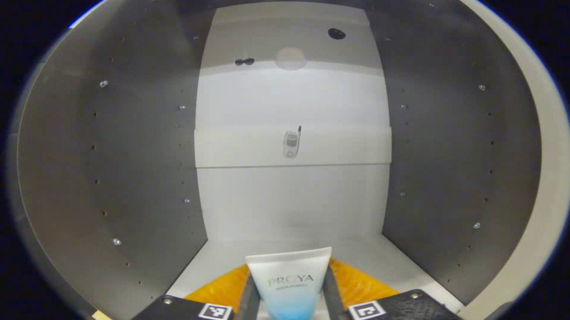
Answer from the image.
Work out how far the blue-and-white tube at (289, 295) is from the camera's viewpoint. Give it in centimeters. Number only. 10
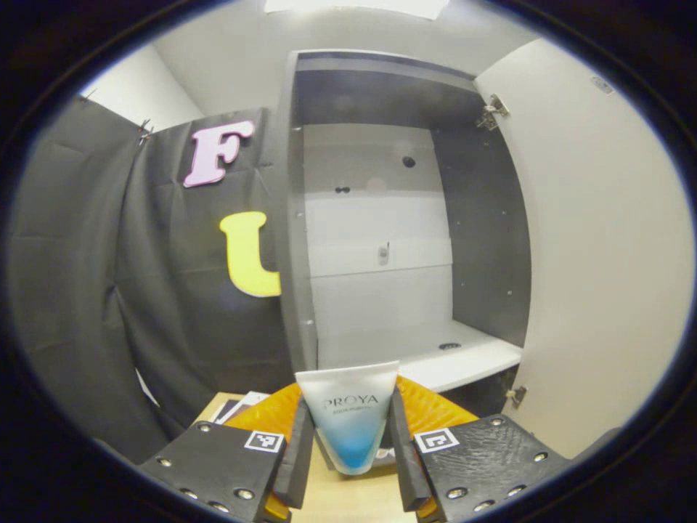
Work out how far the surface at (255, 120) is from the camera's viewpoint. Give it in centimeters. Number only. 60
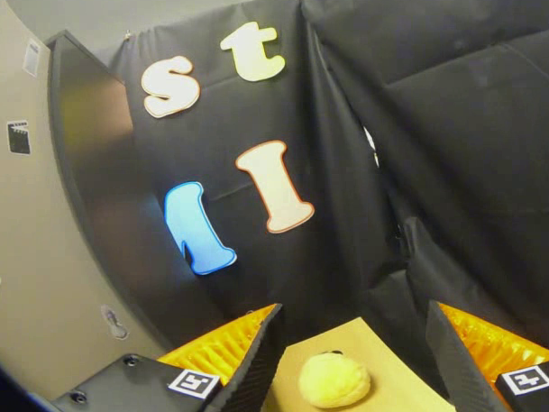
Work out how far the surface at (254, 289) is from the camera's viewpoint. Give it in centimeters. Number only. 91
